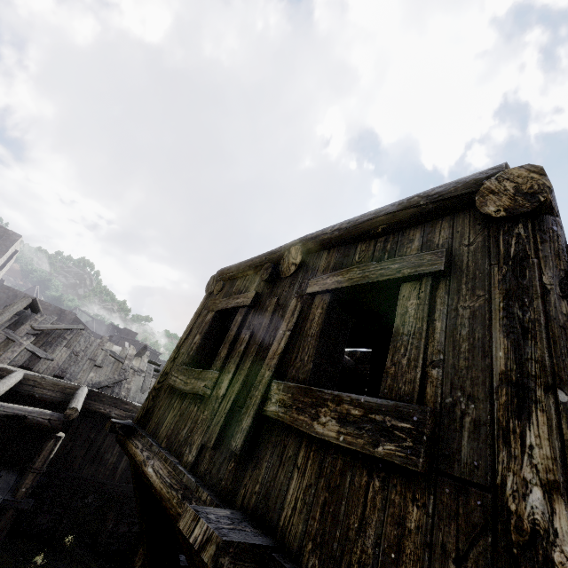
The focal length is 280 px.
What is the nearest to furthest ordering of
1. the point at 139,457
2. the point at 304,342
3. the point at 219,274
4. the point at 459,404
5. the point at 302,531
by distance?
the point at 459,404, the point at 302,531, the point at 304,342, the point at 139,457, the point at 219,274

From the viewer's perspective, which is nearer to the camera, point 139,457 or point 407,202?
point 407,202

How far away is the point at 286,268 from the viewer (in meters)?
3.63

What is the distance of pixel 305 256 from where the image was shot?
3.52 m

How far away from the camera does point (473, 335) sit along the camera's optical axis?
1.64 meters

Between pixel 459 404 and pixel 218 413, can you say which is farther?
pixel 218 413

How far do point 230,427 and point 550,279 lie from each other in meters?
2.67

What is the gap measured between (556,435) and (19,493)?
13.1 meters

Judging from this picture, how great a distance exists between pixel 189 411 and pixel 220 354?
29.1 inches

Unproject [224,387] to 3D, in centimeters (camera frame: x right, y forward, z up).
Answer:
(-64, 309, -112)

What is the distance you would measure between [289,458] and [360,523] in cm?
66

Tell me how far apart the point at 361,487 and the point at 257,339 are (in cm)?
184

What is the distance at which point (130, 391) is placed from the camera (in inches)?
540

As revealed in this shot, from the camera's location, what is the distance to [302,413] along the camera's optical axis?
209 centimetres

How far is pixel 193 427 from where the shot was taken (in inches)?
123

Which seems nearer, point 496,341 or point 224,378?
point 496,341

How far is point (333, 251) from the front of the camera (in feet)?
10.5

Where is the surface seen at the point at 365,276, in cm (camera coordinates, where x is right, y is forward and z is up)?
(70, 244, 6)

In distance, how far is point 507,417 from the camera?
1305mm

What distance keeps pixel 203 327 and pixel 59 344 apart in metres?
13.5

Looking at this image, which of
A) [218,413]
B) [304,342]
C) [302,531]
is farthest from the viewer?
[218,413]

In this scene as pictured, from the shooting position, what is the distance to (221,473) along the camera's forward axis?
2426mm

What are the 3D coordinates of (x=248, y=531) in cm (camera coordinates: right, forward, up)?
(-22, 174, -152)
